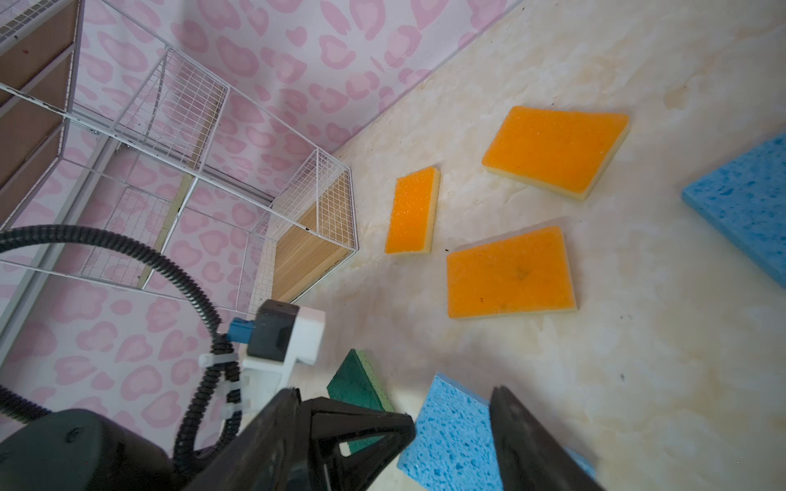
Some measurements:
[request] A rangefinder aimed at the green sponge at x=353, y=387 accidentally measured the blue sponge at x=448, y=459 instead. Is the resulting reading for the green sponge at x=353, y=387 too low or too high?
[reply] too low
[request] Suppose the wrist-camera picture is spun 180 degrees. Of the green sponge at x=353, y=387 or the close orange sponge at x=410, y=232, which ends up closer to the image's top?
[reply] the green sponge
[request] At a constant speed, which of the green sponge at x=353, y=387 or the blue sponge at x=448, y=459 would the camera reach later if heading straight for it?
[reply] the green sponge
